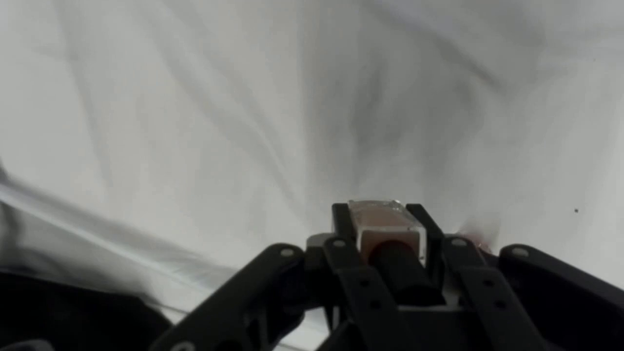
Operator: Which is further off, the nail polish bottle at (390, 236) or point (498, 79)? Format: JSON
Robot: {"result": "point (498, 79)"}
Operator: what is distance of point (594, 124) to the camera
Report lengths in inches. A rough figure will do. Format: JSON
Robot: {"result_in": 9}
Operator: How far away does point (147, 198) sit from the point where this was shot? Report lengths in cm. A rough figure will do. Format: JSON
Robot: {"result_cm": 26}
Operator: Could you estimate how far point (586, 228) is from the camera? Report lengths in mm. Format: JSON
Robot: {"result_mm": 265}
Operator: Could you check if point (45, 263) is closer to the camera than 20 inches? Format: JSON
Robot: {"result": true}
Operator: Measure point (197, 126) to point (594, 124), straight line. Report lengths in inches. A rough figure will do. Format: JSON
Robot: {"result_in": 10}
